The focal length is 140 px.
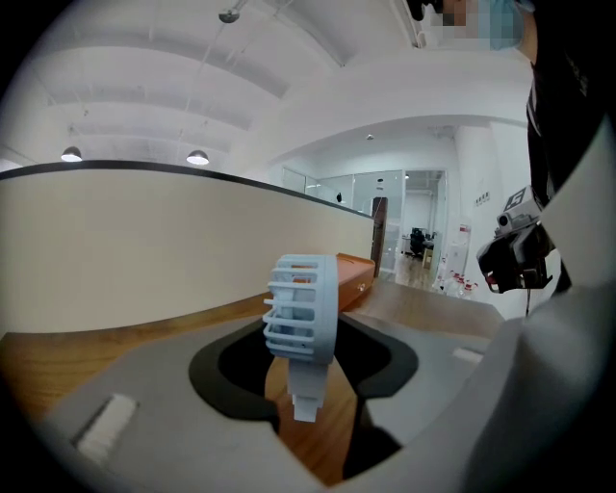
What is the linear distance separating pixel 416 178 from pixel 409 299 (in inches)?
186.07

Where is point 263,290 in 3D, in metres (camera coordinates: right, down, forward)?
(-0.106, 0.116, 0.347)

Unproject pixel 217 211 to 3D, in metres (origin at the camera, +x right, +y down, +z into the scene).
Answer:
(-0.168, -0.062, 0.249)

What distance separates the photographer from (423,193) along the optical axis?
3978mm

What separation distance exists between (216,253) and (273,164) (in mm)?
3205

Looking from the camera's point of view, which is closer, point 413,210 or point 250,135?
point 250,135

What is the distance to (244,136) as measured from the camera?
3366mm

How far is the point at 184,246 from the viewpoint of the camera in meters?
0.211

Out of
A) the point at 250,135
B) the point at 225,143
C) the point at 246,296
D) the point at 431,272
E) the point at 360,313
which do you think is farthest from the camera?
the point at 225,143

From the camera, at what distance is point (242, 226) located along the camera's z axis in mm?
292

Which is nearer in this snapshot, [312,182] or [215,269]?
[215,269]

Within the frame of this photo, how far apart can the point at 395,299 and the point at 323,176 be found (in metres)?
4.269

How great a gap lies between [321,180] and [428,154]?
2879 millimetres

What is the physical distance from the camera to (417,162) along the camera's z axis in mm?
2440

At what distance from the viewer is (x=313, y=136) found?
6.352 feet

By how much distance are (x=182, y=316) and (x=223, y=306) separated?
85 mm

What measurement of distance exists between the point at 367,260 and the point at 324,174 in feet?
13.573

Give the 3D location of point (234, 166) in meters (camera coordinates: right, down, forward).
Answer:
(-2.158, -2.374, 3.851)

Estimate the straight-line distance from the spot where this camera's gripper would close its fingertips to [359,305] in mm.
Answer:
255

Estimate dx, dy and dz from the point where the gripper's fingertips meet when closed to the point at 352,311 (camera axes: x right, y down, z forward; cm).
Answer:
(9.5, 9.3, 18.1)

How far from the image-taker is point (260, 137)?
2896 millimetres

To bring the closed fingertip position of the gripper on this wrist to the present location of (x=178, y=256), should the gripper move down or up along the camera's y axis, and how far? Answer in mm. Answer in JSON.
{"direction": "up", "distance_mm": 32}

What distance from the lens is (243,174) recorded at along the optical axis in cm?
355.5

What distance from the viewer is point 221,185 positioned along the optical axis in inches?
9.71

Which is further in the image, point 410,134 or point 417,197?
point 417,197

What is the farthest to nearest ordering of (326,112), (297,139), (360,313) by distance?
1. (297,139)
2. (326,112)
3. (360,313)

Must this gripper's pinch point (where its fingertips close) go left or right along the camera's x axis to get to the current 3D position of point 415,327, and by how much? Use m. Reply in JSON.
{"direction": "right", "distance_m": 0.209}
